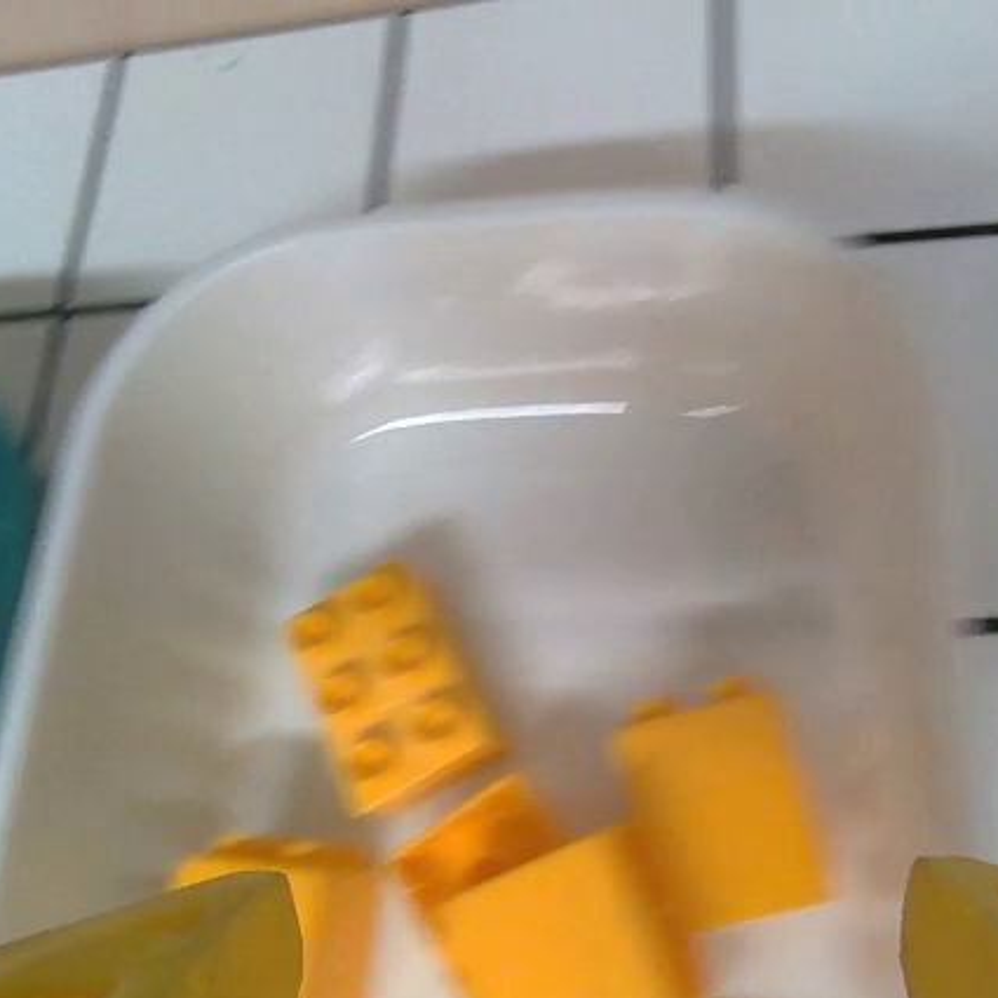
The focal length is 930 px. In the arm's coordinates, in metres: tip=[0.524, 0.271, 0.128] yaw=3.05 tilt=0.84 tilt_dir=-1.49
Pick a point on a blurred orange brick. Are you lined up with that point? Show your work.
Blurred orange brick: at (562, 954)
Where the gripper would land, going straight down: (678, 918)
Gap right in the picture ~ -0.020 m
Gap up in the picture ~ -0.006 m
Picture right, in the arm's axes = (cos(yaw), sin(yaw)) = (cos(3.05), sin(3.05)) = (-0.996, 0.091)
Picture up, in the arm's axes = (-sin(yaw), cos(yaw)) = (-0.091, -0.996)
Move = gap right * picture right + gap up * picture up = -0.020 * (-0.996, 0.091) + (-0.006) * (-0.091, -0.996) = (0.020, 0.004) m
New position = tip + move = (0.524, 0.271) + (0.020, 0.004) = (0.544, 0.275) m
Distance to move = sqrt(0.020**2 + 0.004**2) = 0.02040 m
Lined up (within 0.02 m)? 0.02040 >= 0.02, so no
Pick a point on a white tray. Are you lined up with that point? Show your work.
White tray: at (527, 308)
Where the gripper would land, going straight down: (678, 918)
Gap right in the picture ~ -0.023 m
Gap up in the picture ~ 0.120 m
Picture right, in the arm's axes = (cos(yaw), sin(yaw)) = (cos(3.05), sin(3.05)) = (-0.996, 0.091)
Picture up, in the arm's axes = (-sin(yaw), cos(yaw)) = (-0.091, -0.996)
Move = gap right * picture right + gap up * picture up = -0.023 * (-0.996, 0.091) + 0.120 * (-0.091, -0.996) = (0.012, -0.122) m
New position = tip + move = (0.524, 0.271) + (0.012, -0.122) = (0.536, 0.149) m
Distance to move = sqrt(0.012**2 + (-0.122)**2) = 0.123 m
Lined up (within 0.02 m)? 0.123 >= 0.02, so no
